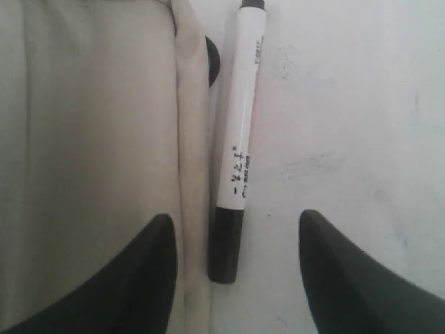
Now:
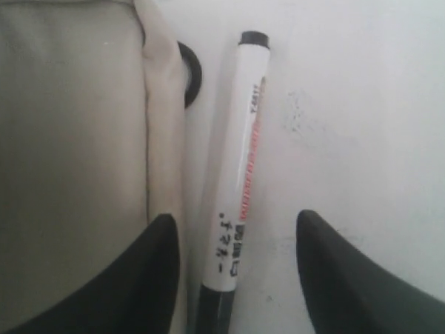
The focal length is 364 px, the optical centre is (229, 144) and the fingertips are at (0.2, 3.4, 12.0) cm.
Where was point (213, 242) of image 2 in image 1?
[228, 170]
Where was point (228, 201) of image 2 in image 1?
[238, 137]
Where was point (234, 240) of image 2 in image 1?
[244, 168]
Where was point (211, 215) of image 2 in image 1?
[224, 149]
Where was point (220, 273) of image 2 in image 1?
[235, 194]
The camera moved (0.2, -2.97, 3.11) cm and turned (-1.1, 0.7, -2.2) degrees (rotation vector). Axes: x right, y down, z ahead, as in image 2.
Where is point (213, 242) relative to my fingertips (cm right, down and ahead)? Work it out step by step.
Same point in image 1: (228, 170)
Lens distortion: small
With the camera's turn undone = (228, 170) rotated by (1.1, -0.7, 2.2) degrees = (223, 163)
Parallax in y = 163 − 242 = -79 px
Pixels from centre = 163 − 144 = 19 px
Depth = (focal length × move down − pixels from centre × move ahead) / parallax = (364 × (-2.97) − 19 × 3.11) / (-79) = (-1081.08 − 59.09) / (-79) = -1140.17 / (-79) = 14.4 cm
Right of the camera = (x − centre x) × depth / focal length = (213 − 229) × 14.4 / 364 = -0.6 cm
Down from the camera = (y − centre y) × depth / focal length = (242 − 144) × 14.4 / 364 = 3.9 cm
Offset = (right, down, depth) − fingertips = (-0.6, 3.9, 14.4) − (0.2, 3.4, 12.0) = (-0.8, 0.5, 2.4) cm
Would the fingertips close on that exact spot? no
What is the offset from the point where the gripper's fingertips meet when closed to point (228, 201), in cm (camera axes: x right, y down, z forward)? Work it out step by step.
Same point in image 1: (238, 137)
Lens distortion: small
With the camera's turn undone = (238, 137) rotated by (1.1, -0.7, 2.2) degrees = (234, 130)
Parallax in y = 130 − 201 = -71 px
Pixels from centre = 130 − 144 = -14 px
Depth = (focal length × move down − pixels from centre × move ahead) / parallax = (364 × (-2.97) − (-14) × 3.11) / (-71) = (-1081.08 − (-43.54)) / (-71) = -1037.54 / (-71) = 14.6 cm
Right of the camera = (x − centre x) × depth / focal length = (228 − 229) × 14.6 / 364 = 0.0 cm
Down from the camera = (y − centre y) × depth / focal length = (201 − 144) × 14.6 / 364 = 2.3 cm
Offset = (right, down, depth) − fingertips = (0.0, 2.3, 14.6) − (0.2, 3.4, 12.0) = (-0.2, -1.1, 2.6) cm
Would the fingertips close on that exact spot? no
